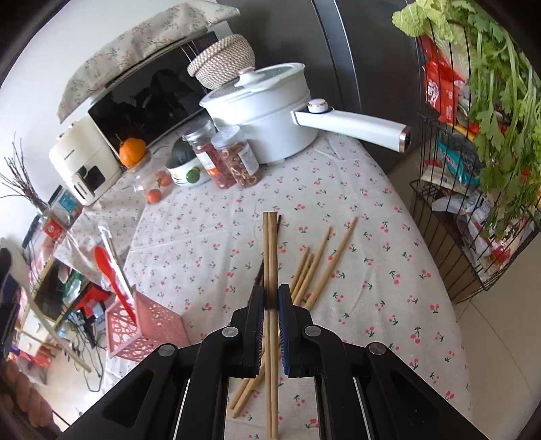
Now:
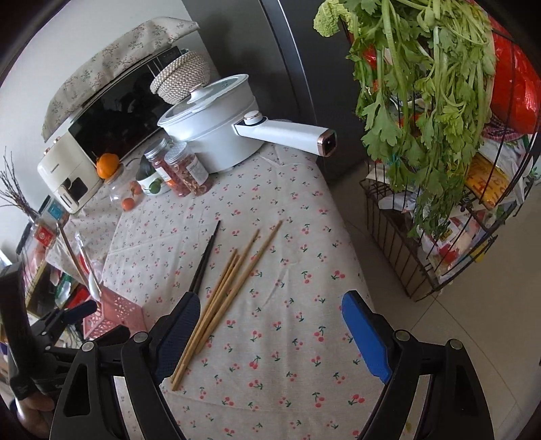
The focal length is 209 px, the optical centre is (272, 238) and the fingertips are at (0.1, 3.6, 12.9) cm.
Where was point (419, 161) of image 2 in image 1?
[510, 167]
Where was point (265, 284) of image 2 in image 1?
[350, 286]
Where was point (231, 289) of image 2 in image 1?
[309, 293]
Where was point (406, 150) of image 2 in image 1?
[503, 156]
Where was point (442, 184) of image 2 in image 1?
[519, 189]
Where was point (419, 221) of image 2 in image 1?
[493, 222]
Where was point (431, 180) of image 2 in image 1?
[511, 185]
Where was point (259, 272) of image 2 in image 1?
[341, 273]
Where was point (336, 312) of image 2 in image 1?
[428, 312]
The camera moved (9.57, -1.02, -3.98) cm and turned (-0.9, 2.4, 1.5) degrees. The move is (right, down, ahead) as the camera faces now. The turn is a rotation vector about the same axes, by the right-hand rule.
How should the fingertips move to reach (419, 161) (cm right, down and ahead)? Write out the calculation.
In image 1: (510, 167)
Lens distortion: too large to triangulate
Estimated depth ≈ 13.2 cm
Right of the camera ≈ 12.1 cm
Down from the camera ≈ -6.3 cm
Offset = (right, down, depth) - fingertips = (12.1, -6.3, 13.2) - (0.1, 3.6, 12.9) = (12.0, -9.9, 0.3) cm
If I closed now, would that point be between the fingertips? no
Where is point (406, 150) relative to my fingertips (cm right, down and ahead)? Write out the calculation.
In image 1: (503, 156)
Lens distortion: too large to triangulate
Estimated depth ≈ 13.2 cm
Right of the camera ≈ 10.9 cm
Down from the camera ≈ -7.2 cm
Offset = (right, down, depth) - fingertips = (10.9, -7.2, 13.2) - (0.1, 3.6, 12.9) = (10.8, -10.8, 0.3) cm
If I closed now, would that point be between the fingertips? no
